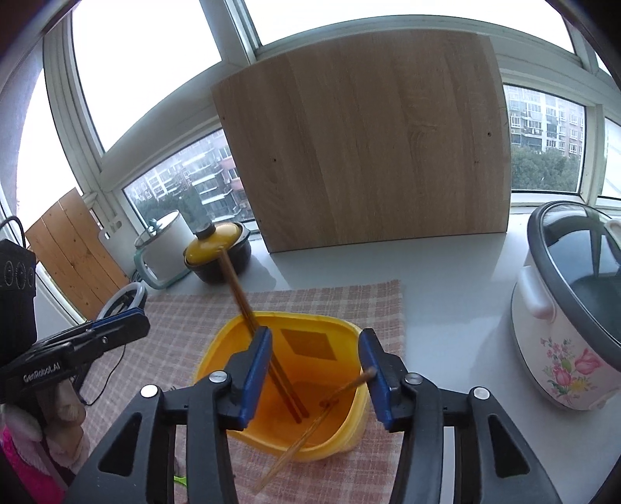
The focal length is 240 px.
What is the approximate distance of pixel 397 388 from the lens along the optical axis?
7.1 cm

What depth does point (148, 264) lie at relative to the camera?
0.523 metres

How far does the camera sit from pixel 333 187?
43.0 cm

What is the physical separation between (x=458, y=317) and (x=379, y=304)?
4.97 inches

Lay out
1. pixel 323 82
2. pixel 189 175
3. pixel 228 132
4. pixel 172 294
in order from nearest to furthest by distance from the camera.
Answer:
pixel 323 82, pixel 228 132, pixel 172 294, pixel 189 175

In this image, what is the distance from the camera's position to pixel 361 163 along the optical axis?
389 mm

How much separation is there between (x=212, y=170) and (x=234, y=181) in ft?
0.243

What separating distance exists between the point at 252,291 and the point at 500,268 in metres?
0.480

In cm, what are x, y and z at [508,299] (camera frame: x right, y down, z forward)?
(31.0, 4.6, 28.1)

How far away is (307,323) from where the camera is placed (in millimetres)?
207

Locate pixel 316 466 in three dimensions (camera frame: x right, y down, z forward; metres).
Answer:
(0.005, 0.224, 0.204)

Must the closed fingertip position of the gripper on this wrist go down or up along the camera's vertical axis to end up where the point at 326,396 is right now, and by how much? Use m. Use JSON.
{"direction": "down", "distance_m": 0.121}

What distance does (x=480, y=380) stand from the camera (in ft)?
0.714

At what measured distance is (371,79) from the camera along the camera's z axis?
0.291 metres

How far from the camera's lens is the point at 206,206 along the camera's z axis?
26.76 inches

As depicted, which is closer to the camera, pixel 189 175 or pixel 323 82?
pixel 323 82

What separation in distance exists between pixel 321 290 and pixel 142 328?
312 mm

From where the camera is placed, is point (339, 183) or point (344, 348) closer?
point (344, 348)

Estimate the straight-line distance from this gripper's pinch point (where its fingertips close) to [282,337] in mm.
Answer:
116

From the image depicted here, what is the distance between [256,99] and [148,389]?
463 mm

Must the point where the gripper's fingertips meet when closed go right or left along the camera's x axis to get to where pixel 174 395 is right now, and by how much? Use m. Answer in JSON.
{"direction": "left", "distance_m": 0.051}

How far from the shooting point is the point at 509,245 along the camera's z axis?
1.163ft

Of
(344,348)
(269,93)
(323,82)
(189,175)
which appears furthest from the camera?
(189,175)

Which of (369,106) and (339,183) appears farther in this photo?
(339,183)

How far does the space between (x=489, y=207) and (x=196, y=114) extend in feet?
2.141

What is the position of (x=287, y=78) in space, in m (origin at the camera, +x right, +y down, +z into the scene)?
(-0.045, -0.337, 0.317)

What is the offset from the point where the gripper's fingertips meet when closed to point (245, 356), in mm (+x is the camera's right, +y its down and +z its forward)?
(-29, -1, -38)
